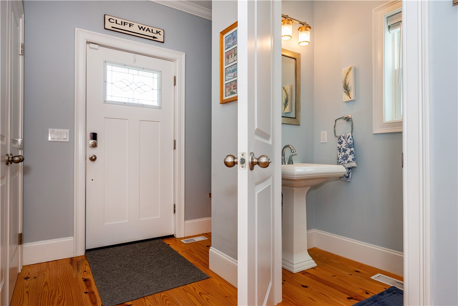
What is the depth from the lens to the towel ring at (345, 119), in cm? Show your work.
Edges: (337, 118), (337, 136)
True span parallel to the image plane ≈ 17.6 cm
Span in pixels = 136 - 118 = 18 px
Focal length ≈ 250 px
Distance = focal length · true span / span in pixels = 250 · 17.6 / 18 = 244.4 cm
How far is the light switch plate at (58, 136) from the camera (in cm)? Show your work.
Edges: (48, 134), (69, 135)
True span parallel to the image plane ≈ 19.3 cm
Span in pixels = √((69 - 48)² + (135 - 134)²) = 21 px
Distance = focal length · true span / span in pixels = 250 · 19.3 / 21 = 229.8 cm
